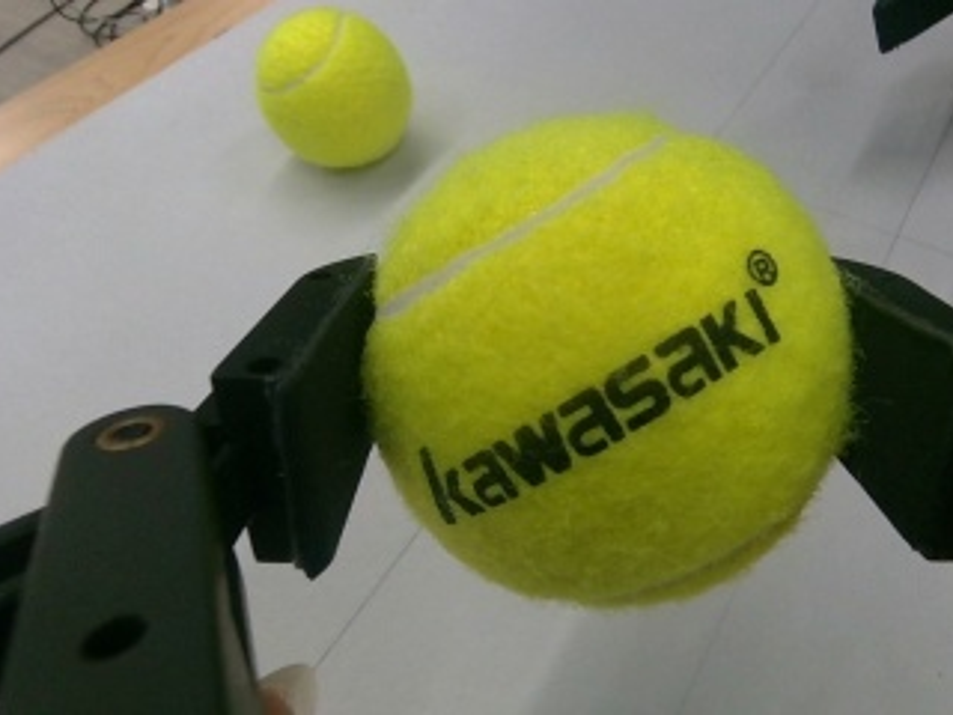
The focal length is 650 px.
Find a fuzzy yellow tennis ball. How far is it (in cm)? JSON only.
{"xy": [609, 350], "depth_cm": 5.7}
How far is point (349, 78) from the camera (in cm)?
26.5
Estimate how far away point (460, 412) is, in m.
0.061
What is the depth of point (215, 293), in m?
0.266
